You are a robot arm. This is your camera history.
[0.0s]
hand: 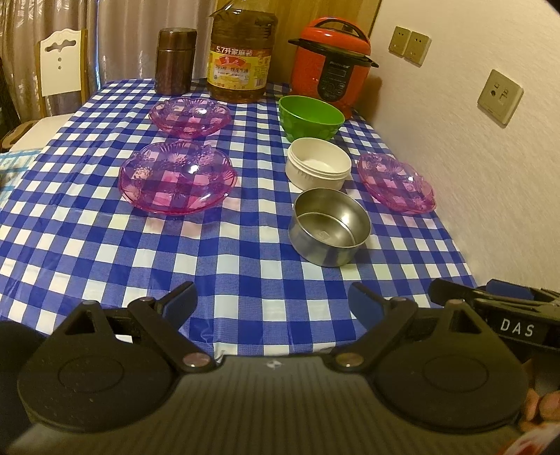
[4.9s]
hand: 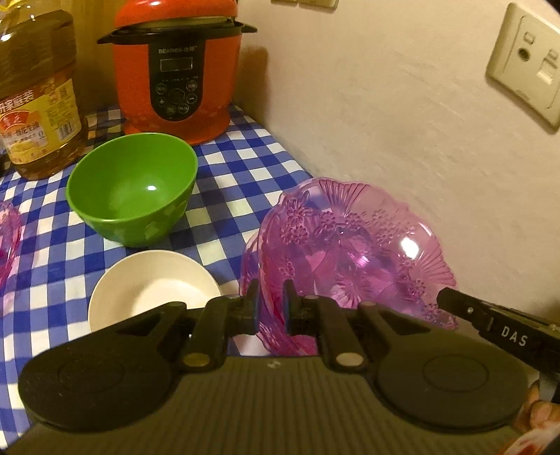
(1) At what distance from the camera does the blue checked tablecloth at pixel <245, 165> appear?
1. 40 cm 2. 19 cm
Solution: 1
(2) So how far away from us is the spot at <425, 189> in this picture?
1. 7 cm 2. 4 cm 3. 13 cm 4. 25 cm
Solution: 4
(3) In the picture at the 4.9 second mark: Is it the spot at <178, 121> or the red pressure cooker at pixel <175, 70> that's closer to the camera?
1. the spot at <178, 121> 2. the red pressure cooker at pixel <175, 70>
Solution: 2
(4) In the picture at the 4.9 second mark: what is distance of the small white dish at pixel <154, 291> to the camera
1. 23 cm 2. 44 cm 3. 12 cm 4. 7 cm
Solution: 1
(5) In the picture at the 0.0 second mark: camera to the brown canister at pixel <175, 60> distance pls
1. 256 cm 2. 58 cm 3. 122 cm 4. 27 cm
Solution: 2
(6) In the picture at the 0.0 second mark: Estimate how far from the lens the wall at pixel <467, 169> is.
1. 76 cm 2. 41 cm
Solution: 2
